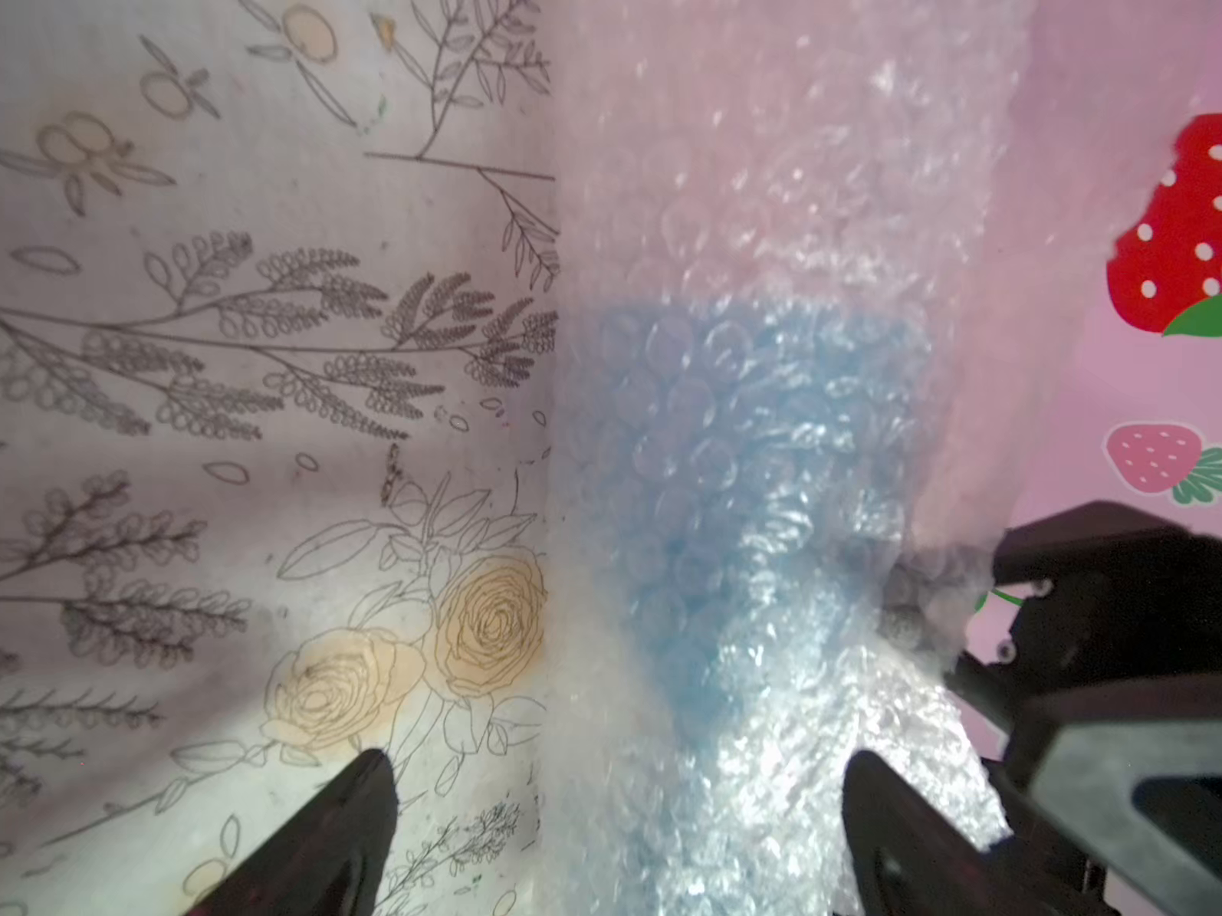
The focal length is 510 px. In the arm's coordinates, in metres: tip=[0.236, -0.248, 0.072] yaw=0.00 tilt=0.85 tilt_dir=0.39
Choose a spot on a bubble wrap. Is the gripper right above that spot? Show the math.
Bubble wrap: at (777, 145)
Going straight down, the gripper lands at: (465, 649)
Error right in the image ~ 0.020 m
Error up in the image ~ 0.100 m
Image right, in the arm's axes = (cos(yaw), sin(yaw)) = (cos(0.00), sin(0.00)) = (1.000, 0.000)
Image up, in the arm's axes = (-sin(yaw), cos(yaw)) = (0.000, 1.000)
Move = error right * image right + error up * image up = 0.020 * (1.000, 0.000) + 0.100 * (0.000, 1.000) = (0.020, 0.100) m
New position = tip + move = (0.236, -0.248) + (0.020, 0.100) = (0.256, -0.148) m
Distance to move = sqrt(0.020**2 + 0.100**2) = 0.102 m
Lined up (within 0.02 m)? 0.102 >= 0.02, so no
